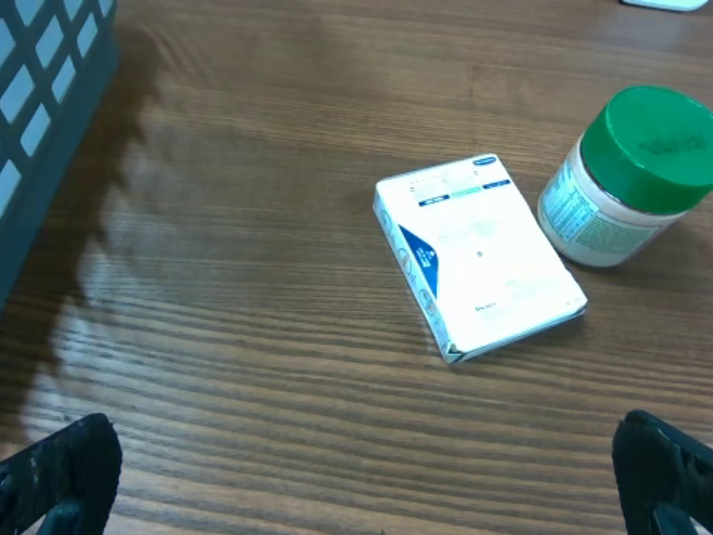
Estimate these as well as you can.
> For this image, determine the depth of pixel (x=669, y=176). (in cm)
About 21.9 cm
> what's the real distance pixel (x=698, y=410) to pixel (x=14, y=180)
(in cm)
About 36.6 cm
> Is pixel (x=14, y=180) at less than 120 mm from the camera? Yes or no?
No
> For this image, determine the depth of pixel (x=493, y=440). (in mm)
About 238 mm
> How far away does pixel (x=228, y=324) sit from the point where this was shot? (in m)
About 0.255 m
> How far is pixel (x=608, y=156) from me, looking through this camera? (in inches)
About 9.0 in
